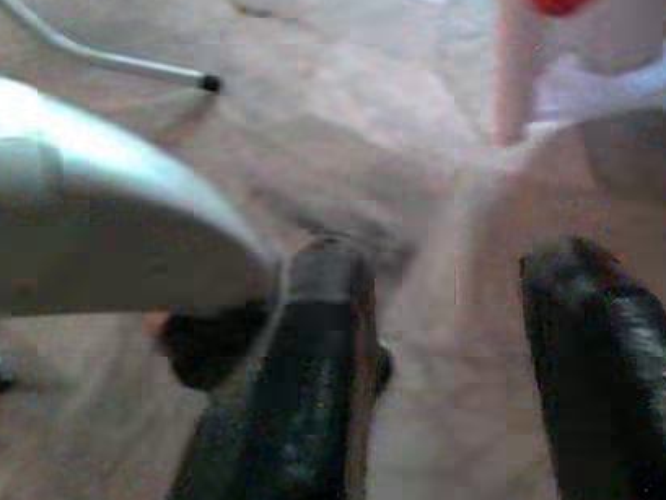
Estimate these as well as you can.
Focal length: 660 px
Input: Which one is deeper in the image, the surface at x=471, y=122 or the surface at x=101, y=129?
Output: the surface at x=471, y=122
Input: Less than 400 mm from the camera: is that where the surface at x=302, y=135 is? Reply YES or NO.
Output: NO
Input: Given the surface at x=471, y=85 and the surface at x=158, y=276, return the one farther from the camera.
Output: the surface at x=471, y=85
